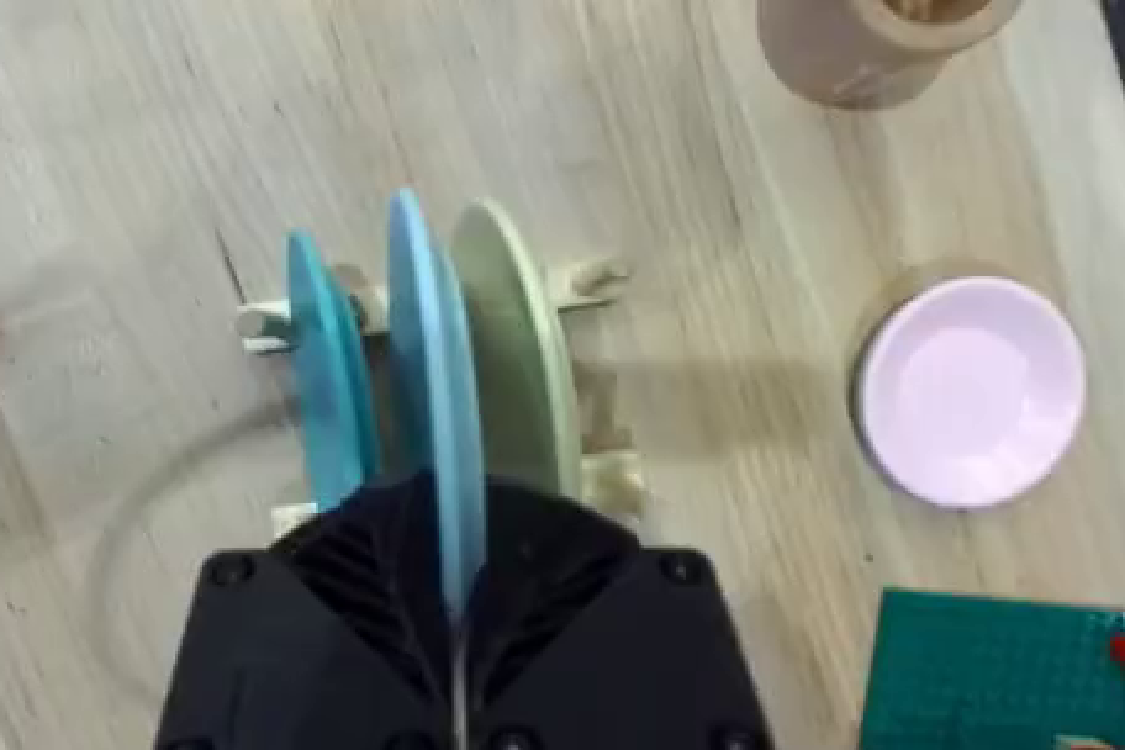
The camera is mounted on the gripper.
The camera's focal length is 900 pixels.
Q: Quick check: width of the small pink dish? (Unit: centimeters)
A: 8.1 cm, roughly.
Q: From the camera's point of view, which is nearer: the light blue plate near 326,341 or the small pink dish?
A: Closer: the light blue plate
